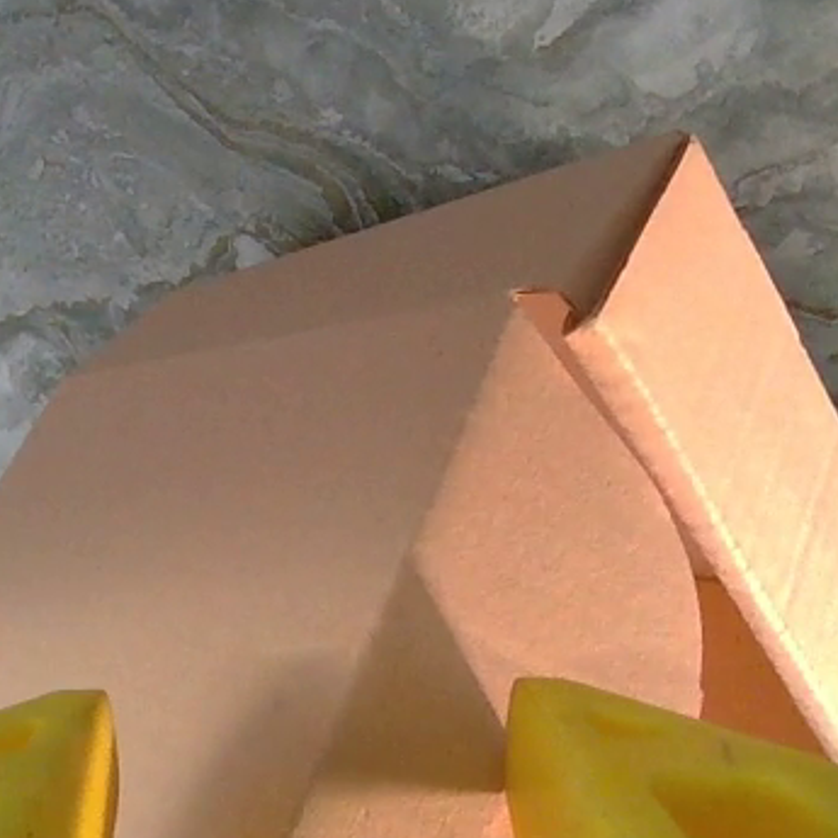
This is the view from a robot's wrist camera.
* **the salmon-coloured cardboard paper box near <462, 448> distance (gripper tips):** 0.032 meters
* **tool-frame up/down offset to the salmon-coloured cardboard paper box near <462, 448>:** up by 0.022 meters
